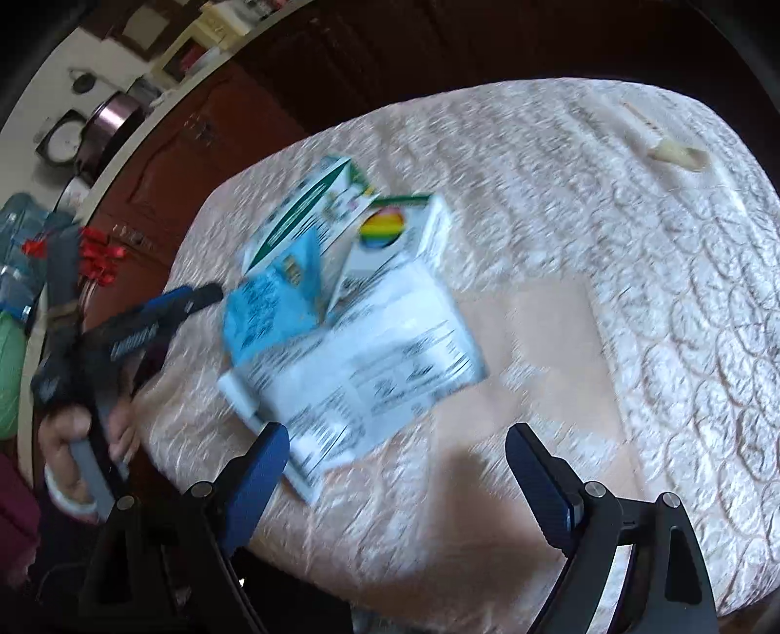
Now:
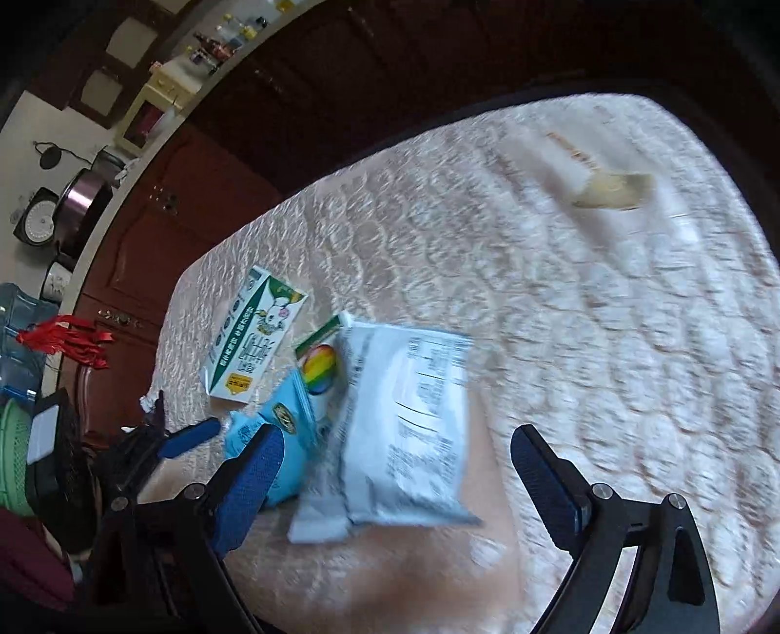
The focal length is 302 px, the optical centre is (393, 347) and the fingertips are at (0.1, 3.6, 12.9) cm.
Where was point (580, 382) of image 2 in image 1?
[666, 286]
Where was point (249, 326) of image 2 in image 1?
[314, 206]
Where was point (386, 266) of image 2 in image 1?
[475, 169]
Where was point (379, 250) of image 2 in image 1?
[467, 157]
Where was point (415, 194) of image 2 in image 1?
[502, 120]
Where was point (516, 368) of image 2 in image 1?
[610, 264]
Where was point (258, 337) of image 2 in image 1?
[320, 221]
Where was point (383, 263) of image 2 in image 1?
[472, 167]
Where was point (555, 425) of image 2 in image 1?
[649, 319]
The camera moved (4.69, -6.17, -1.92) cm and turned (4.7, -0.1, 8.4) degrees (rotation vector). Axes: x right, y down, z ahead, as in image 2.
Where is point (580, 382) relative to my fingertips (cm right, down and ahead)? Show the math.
Match in image 1: (666, 286)
Lens distortion: too large to triangulate
Estimated depth ≈ 12.9 cm
Right of the camera ≈ 9.3 cm
Down from the camera ≈ 1.7 cm
Offset = (right, down, depth) - fingertips = (9.3, 1.7, 12.9) - (0.1, 3.6, 12.9) = (9.2, -1.9, 0.0) cm
Would closing now pinch that exact spot? no
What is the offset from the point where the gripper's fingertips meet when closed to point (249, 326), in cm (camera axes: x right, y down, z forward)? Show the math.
Match in image 1: (314, 206)
Lens distortion: too large to triangulate
Estimated depth ≈ 21.7 cm
Right of the camera ≈ -11.3 cm
Down from the camera ≈ -1.6 cm
Offset = (right, down, depth) - fingertips = (-11.3, -1.6, 21.7) - (0.1, 3.6, 12.9) = (-11.4, -5.2, 8.8) cm
Would closing now pinch that exact spot? no
